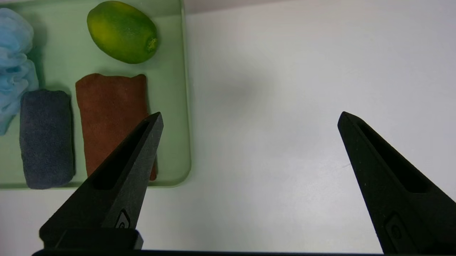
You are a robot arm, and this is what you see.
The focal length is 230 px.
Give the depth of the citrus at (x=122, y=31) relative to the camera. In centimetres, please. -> 25.1 cm
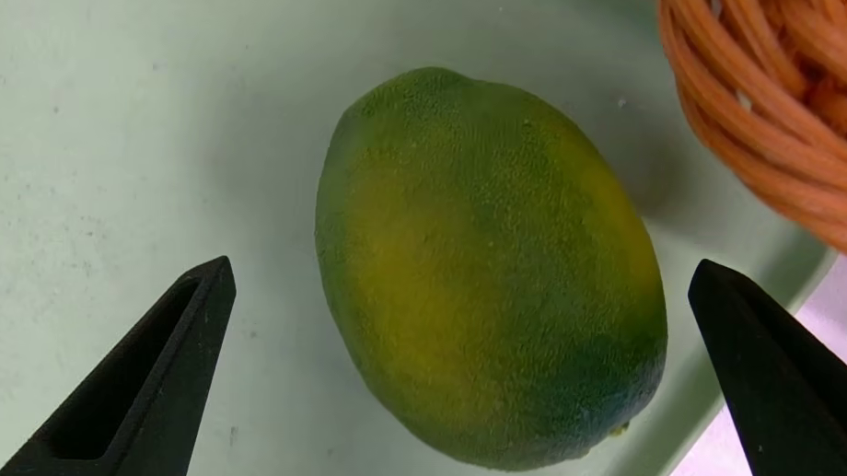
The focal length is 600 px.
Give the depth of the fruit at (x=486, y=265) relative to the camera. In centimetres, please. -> 9.9 cm
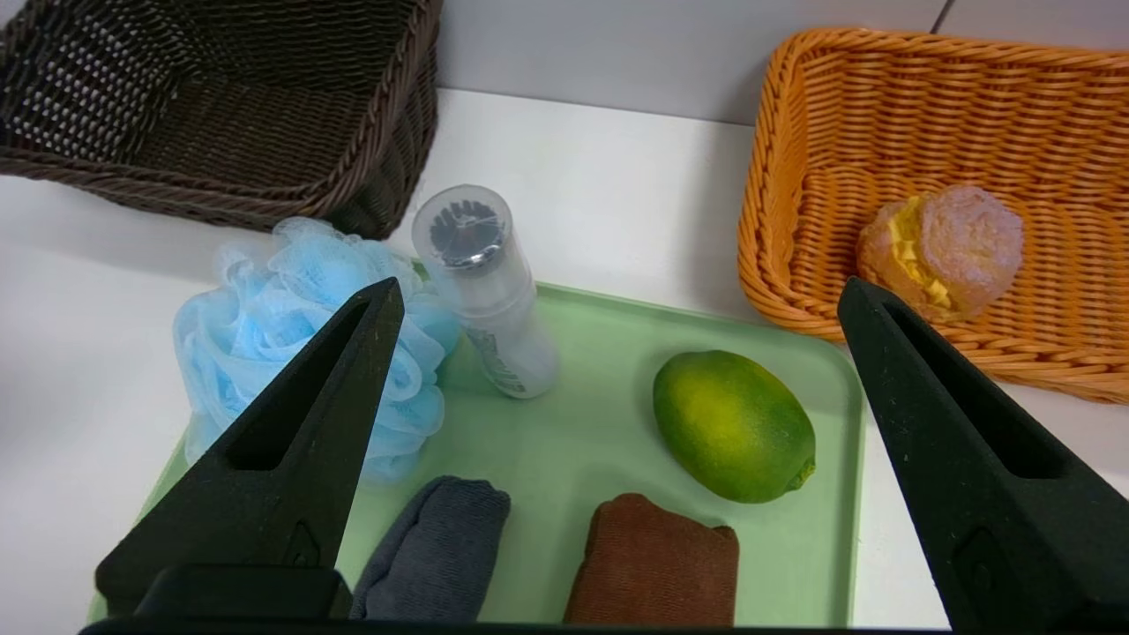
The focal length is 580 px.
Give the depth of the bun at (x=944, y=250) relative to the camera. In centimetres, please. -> 28.3 cm
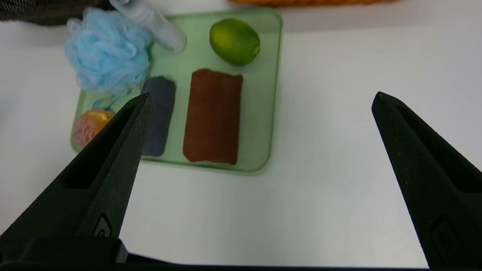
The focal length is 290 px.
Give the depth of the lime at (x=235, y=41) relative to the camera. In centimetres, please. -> 40.7 cm
